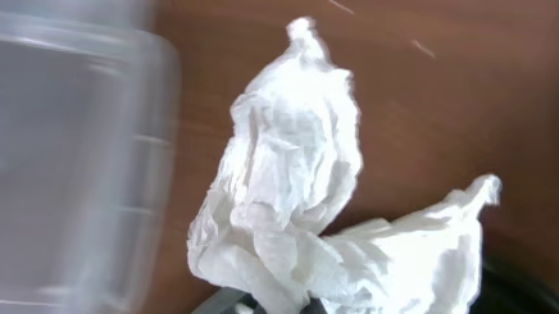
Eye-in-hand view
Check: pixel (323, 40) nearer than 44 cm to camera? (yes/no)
Yes.

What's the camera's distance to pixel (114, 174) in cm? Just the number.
27.5

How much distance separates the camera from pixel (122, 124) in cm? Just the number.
28.2

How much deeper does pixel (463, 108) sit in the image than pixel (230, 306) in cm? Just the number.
5.5

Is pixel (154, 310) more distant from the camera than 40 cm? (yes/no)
No.

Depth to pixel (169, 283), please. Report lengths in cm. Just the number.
26.7

